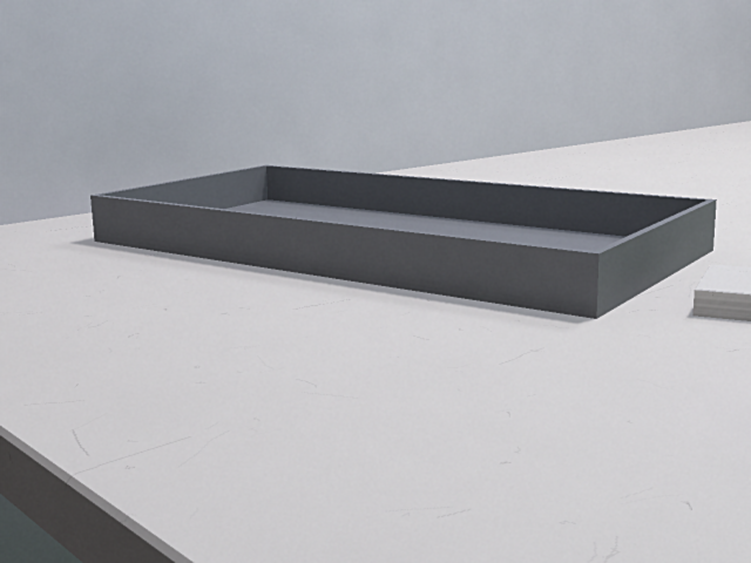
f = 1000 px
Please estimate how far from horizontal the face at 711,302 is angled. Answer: ~90°
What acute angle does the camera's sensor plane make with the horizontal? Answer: ~76°
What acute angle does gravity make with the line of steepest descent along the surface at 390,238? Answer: ~0°
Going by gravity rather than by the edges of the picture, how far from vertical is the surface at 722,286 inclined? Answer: ~88°
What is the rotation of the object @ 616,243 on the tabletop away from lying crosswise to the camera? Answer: ~35°
